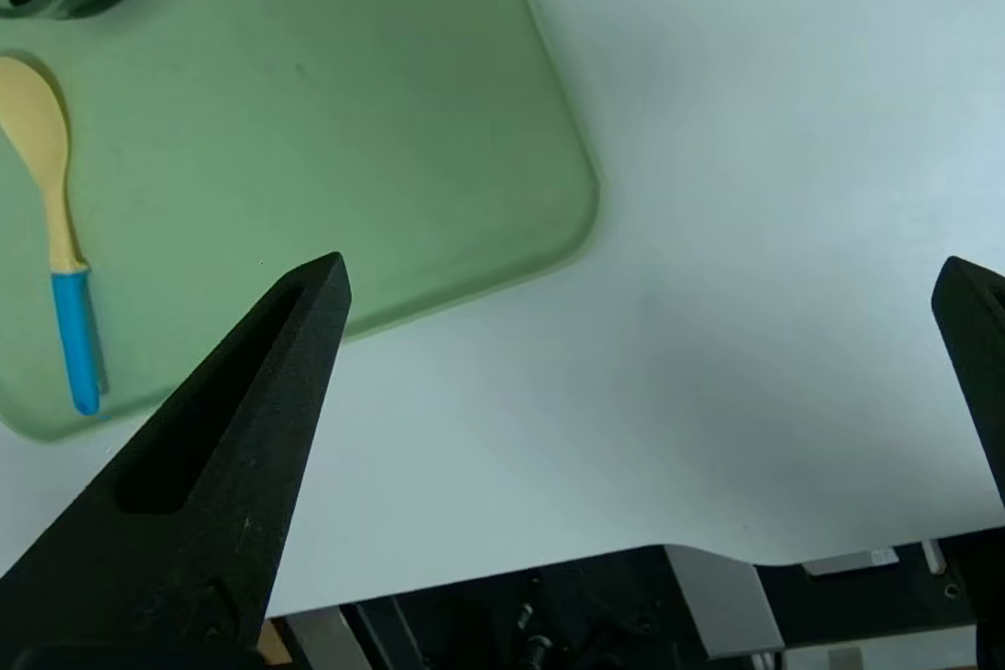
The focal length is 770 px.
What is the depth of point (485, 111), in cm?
31.3
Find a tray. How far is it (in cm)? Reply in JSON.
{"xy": [315, 102], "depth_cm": 32.9}
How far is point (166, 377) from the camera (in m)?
0.40
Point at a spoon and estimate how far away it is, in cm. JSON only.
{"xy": [21, 100], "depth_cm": 35.7}
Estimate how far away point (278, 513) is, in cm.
9.3
